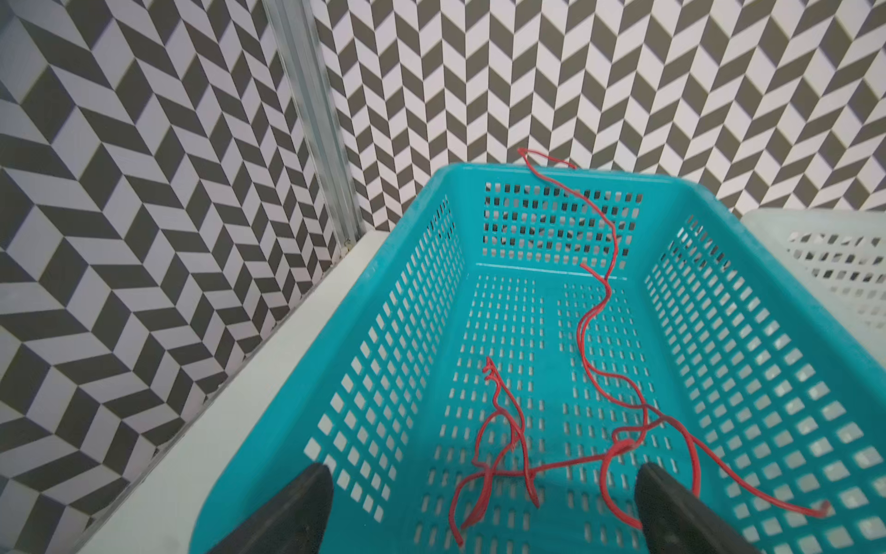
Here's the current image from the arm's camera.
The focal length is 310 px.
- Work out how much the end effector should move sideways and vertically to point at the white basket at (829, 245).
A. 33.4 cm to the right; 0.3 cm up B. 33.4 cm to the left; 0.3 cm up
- A
